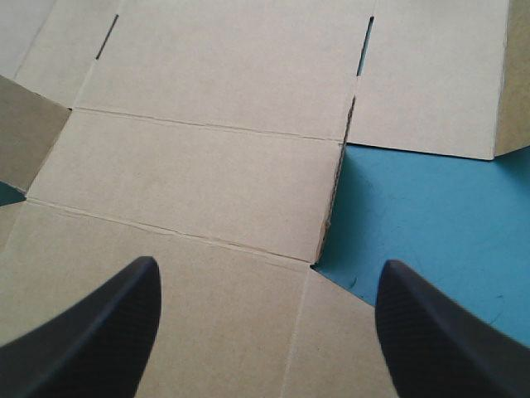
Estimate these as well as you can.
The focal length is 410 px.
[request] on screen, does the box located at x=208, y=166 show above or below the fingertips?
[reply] In the image, the box located at x=208, y=166 is above the fingertips.
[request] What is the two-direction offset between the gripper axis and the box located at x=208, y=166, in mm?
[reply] Move 49 mm left and 39 mm down.
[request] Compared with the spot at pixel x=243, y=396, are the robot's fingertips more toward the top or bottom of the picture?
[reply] The robot's fingertips are nearer the top of the picture than the spot at pixel x=243, y=396.
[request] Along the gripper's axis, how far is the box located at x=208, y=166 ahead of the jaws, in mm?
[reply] 224 mm from the fingertips.
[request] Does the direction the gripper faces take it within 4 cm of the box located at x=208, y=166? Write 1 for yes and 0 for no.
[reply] 0
